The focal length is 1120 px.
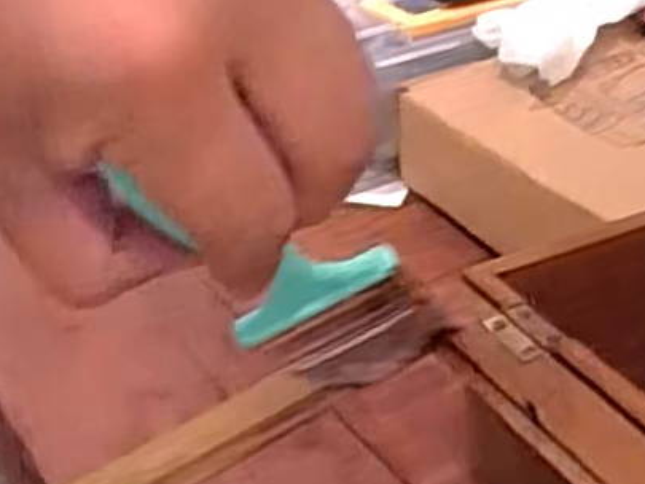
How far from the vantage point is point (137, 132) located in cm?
20.1

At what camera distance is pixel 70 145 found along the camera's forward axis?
0.21 m

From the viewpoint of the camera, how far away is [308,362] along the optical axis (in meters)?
0.34

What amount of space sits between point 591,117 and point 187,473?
280 mm

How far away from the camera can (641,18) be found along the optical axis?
0.57 m

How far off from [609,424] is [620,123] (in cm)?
24.0

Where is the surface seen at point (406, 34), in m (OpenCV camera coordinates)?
(0.044, -0.108, 0.579)

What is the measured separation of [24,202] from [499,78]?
365 millimetres

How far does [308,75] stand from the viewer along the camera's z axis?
222mm

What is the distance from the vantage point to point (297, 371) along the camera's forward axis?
1.111 feet

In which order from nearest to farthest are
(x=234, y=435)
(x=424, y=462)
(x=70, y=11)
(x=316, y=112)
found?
(x=70, y=11), (x=316, y=112), (x=234, y=435), (x=424, y=462)

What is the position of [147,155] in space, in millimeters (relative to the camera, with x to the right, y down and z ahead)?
(-32, -16, 206)

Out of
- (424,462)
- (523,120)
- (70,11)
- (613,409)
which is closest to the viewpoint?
(70,11)

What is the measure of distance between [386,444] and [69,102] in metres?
0.25

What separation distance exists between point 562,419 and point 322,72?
0.14 meters

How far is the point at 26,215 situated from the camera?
24.5cm

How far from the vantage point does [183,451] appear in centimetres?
34.3

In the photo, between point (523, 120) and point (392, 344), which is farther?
point (523, 120)

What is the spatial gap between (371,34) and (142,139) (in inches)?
15.44

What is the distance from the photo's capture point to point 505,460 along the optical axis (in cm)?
40.1

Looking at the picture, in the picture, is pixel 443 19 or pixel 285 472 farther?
pixel 443 19

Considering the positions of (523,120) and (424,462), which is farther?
(523,120)

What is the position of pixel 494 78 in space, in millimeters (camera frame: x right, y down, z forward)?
(88, -84, 570)
